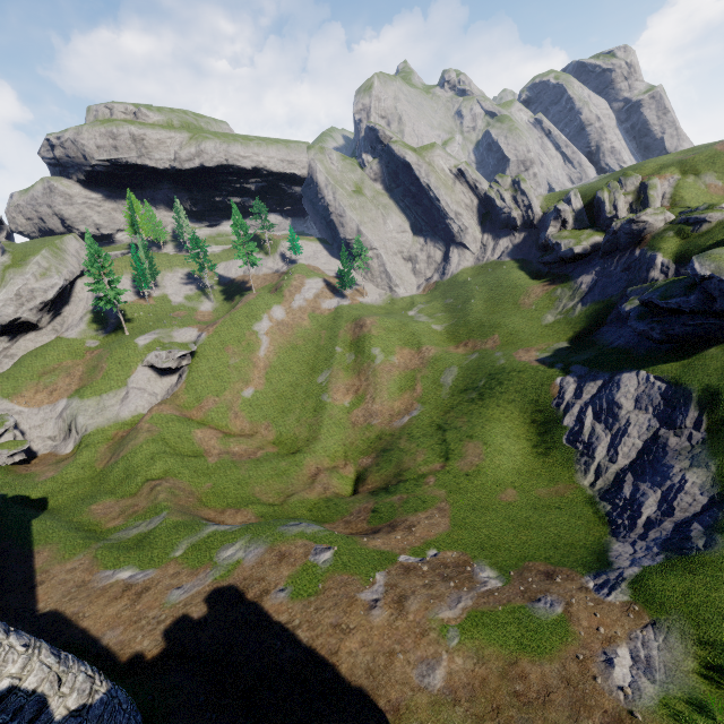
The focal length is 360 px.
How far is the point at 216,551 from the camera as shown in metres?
25.8

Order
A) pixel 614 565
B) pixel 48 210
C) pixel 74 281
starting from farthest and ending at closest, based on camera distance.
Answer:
pixel 48 210, pixel 74 281, pixel 614 565

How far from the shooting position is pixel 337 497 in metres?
37.7

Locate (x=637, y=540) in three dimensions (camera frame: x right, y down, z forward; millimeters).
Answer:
(17323, 11205, 22766)

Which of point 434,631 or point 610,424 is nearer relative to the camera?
point 434,631

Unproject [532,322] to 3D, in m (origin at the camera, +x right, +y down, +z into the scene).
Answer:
(25.34, -5.81, 53.88)

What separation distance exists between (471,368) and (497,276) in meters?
26.5

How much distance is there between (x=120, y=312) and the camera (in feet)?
215

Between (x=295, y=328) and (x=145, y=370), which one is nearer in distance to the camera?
(x=145, y=370)

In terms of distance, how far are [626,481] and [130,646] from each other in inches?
1369

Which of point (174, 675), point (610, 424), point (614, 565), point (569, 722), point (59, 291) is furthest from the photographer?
point (59, 291)

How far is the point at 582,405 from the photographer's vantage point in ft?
116

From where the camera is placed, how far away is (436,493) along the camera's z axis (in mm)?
32844

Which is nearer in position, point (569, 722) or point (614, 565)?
point (569, 722)

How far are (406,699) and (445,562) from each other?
30.7 ft

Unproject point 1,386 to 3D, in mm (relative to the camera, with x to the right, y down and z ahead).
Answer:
(-50201, 3389, 50438)

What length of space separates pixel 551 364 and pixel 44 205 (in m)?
99.3

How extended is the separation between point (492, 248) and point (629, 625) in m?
68.7

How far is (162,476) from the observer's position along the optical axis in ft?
124

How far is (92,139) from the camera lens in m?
71.2

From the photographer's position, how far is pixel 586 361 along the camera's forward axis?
128ft

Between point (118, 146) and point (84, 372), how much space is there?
4823 cm

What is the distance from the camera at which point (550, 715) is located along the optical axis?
14047 millimetres
